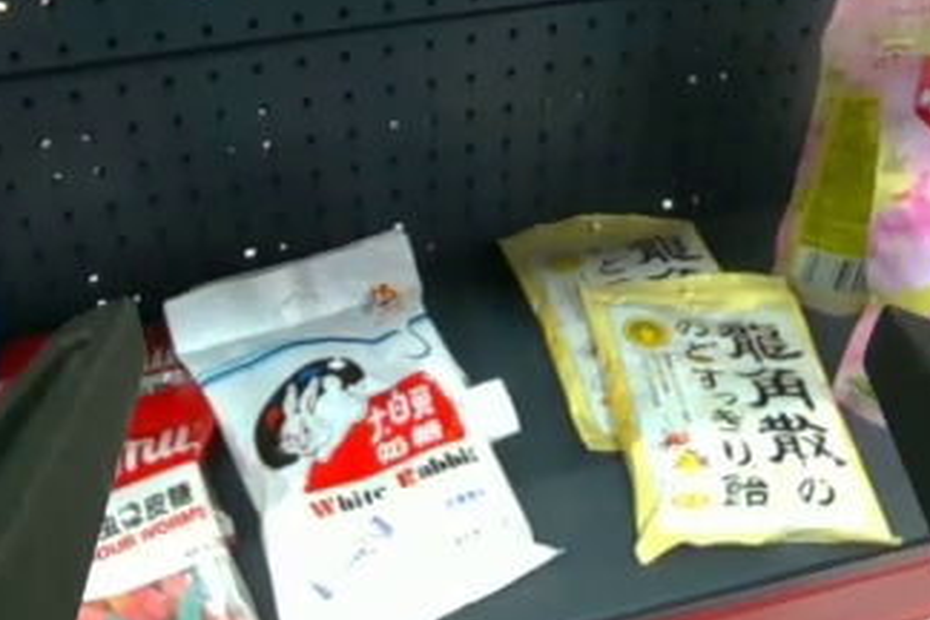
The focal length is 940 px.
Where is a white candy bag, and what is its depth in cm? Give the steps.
Location: (360, 466)
Edge pixels: (247, 492), (510, 401)
Size in pixels = sqrt((510 - 247)^2 + (492 - 401)^2) = 278 px
Physical size: about 14.8 cm
Depth = focal length * physical size / size in pixels = 940 * 14.8 / 278 = 50.0 cm
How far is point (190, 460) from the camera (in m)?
0.455
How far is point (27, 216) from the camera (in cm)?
54.9
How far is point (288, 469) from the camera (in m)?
0.464
